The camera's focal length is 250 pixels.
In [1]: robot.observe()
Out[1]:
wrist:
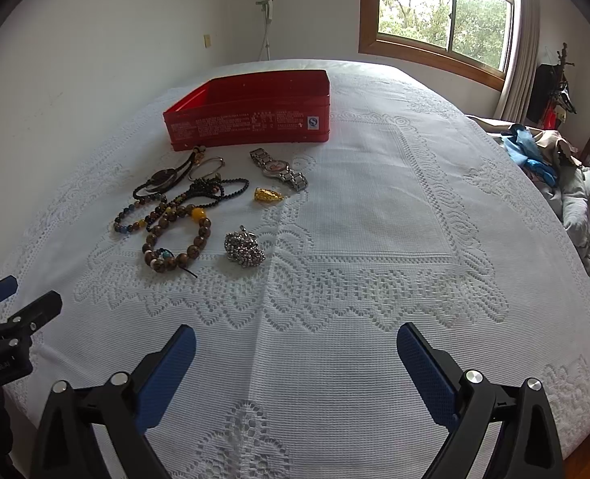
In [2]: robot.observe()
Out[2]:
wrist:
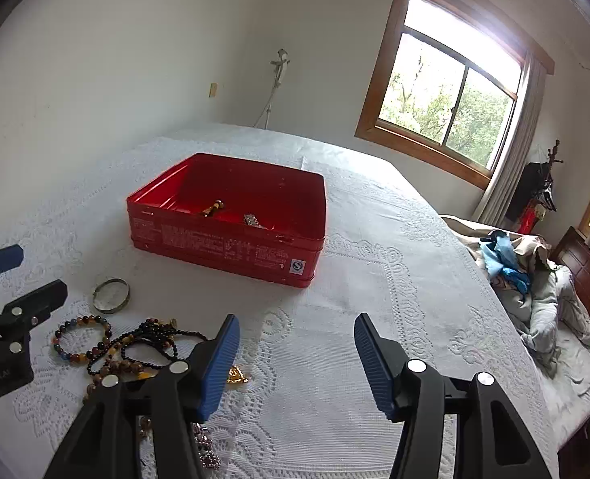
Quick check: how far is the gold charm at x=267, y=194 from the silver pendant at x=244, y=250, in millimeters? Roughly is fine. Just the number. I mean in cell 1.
75
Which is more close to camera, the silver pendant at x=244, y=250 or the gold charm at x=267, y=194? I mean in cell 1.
silver pendant
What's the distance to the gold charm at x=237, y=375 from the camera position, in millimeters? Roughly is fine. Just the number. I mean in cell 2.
179
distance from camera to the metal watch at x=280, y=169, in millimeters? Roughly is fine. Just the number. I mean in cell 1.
269
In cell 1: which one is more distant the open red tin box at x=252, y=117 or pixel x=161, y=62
pixel x=161, y=62
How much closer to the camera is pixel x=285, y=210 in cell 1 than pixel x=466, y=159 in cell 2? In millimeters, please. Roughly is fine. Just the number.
1650
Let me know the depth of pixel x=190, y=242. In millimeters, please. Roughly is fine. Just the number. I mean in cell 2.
266
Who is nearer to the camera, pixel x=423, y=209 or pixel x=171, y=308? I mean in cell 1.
pixel x=171, y=308
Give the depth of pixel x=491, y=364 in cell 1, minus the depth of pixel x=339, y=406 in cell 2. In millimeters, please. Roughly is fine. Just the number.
-52
